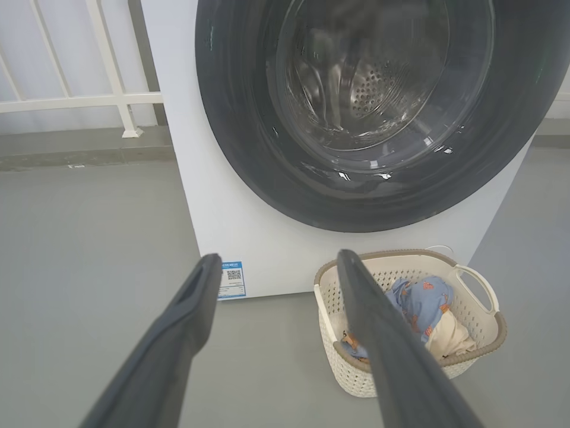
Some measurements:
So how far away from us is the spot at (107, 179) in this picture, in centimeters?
107.8 cm.
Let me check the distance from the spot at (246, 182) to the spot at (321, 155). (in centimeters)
12.7 cm.
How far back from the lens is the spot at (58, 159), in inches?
43.2 in.
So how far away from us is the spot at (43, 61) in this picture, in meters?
0.931 m.
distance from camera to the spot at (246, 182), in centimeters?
41.8 cm.
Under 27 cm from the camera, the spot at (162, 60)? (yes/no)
No.
